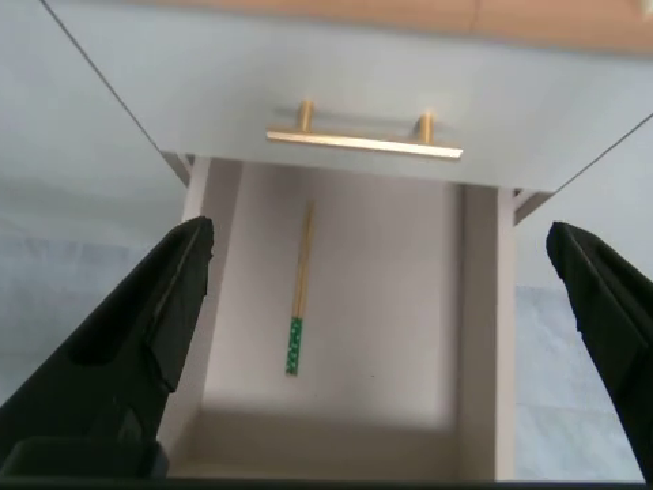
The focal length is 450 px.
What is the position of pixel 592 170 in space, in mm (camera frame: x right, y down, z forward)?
(259, -72, 420)

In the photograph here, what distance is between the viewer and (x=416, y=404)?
554 mm

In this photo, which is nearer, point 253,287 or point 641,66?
point 641,66

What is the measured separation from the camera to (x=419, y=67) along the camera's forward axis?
0.984 feet

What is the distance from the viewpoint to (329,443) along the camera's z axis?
546 mm

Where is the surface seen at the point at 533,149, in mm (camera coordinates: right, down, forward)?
(187, -87, 392)

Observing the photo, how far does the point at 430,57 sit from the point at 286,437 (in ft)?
1.502

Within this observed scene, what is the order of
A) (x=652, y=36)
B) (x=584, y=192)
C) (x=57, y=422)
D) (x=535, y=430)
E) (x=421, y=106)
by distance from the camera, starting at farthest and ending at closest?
(x=535, y=430) > (x=584, y=192) > (x=421, y=106) > (x=652, y=36) > (x=57, y=422)

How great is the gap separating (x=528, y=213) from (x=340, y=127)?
279 millimetres

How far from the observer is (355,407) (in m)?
0.554

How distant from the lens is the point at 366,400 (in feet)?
1.824

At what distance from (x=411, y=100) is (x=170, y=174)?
0.303 m

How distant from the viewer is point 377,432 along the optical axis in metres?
0.547

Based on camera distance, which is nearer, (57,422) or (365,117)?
(57,422)

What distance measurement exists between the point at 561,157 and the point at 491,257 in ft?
0.452

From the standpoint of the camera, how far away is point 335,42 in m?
0.282

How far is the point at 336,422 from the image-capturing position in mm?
551
